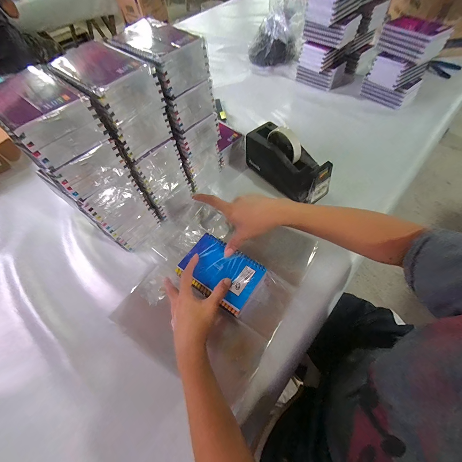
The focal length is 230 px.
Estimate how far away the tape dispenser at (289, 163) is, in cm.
51.6
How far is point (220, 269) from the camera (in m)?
0.39
